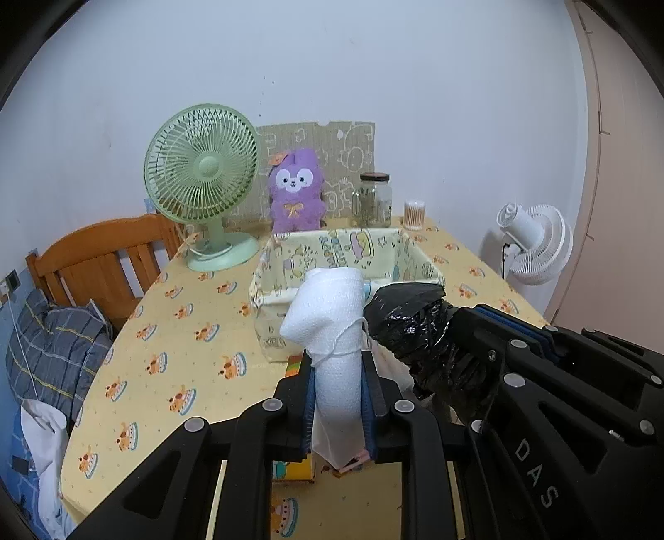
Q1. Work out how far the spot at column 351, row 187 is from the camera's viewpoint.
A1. It's roughly 67.1 centimetres from the lens.

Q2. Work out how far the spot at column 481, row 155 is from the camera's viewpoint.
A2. It's roughly 64.9 centimetres from the lens.

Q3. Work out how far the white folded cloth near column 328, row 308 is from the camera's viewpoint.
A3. It's roughly 9.7 centimetres from the lens.

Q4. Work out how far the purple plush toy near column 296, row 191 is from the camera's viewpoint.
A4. It's roughly 56.1 centimetres from the lens.

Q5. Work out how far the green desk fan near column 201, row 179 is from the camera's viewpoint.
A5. It's roughly 34.5 centimetres from the lens.

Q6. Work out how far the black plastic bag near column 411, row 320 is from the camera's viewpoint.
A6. It's roughly 13.1 centimetres from the lens.

